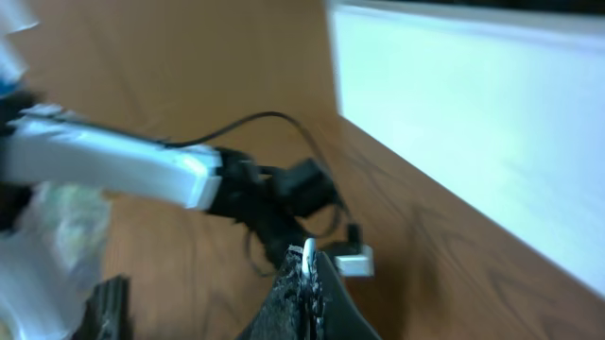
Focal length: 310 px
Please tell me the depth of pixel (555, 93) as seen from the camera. About 43.8cm.
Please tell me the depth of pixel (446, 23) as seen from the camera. About 56.7cm.
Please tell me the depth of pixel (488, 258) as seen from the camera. About 55.8cm.
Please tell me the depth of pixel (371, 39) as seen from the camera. About 79.0cm.
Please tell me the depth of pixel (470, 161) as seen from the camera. About 62.6cm.
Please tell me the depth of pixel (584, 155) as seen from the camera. About 42.9cm.
